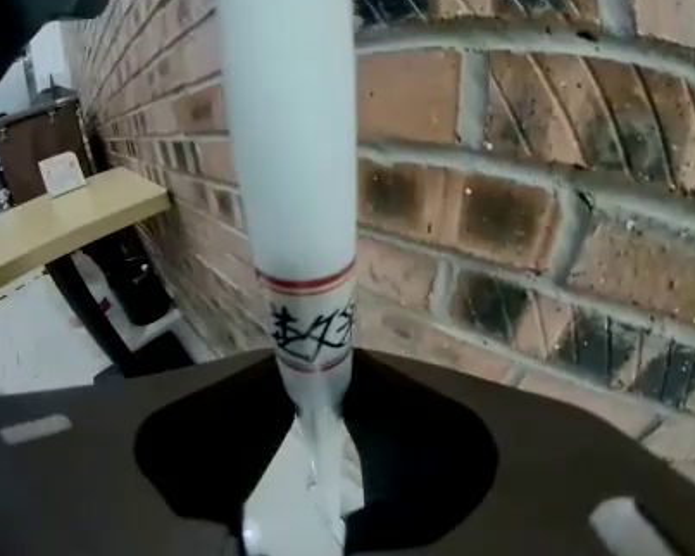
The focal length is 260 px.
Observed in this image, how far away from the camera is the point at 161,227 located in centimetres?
60.4

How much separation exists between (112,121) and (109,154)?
0.422 m

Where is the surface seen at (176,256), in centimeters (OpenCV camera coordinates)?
(-46.7, -4.4, 63.1)

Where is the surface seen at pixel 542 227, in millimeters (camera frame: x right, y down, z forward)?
(98, -21, 115)

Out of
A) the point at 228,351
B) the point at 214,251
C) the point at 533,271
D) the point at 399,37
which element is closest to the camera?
the point at 399,37

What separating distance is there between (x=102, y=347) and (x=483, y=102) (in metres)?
1.032

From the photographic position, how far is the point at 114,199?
15.70 inches

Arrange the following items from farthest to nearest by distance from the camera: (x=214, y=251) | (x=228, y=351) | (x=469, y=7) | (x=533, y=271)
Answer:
(x=228, y=351)
(x=214, y=251)
(x=533, y=271)
(x=469, y=7)

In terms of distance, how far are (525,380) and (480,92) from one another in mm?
188

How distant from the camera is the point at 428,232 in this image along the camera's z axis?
0.156 metres

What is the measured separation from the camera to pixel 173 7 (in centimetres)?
15.6

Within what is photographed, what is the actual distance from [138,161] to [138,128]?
0.134 meters

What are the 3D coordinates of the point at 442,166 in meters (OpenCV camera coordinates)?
(0.052, -0.058, 0.128)

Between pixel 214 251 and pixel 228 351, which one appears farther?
pixel 228 351

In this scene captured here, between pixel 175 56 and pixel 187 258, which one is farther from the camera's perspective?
pixel 187 258

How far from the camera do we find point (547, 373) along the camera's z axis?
0.515 ft

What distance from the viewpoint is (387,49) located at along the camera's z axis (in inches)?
4.08

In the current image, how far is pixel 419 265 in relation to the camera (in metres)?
0.173

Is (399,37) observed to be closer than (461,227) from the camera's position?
Yes

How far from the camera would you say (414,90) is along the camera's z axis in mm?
111

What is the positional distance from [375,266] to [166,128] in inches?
15.09

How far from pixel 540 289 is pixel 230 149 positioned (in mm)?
287

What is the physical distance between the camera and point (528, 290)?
0.452ft
